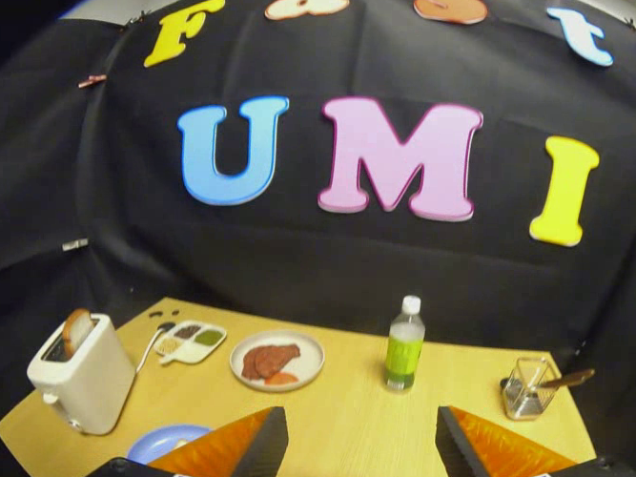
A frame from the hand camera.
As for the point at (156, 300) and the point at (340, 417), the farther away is the point at (156, 300).
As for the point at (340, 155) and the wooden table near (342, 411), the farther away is the point at (340, 155).
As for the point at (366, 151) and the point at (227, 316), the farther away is the point at (227, 316).
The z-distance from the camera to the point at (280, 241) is 82.0 centimetres.
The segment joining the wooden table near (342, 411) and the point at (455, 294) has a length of 43.8 centimetres.
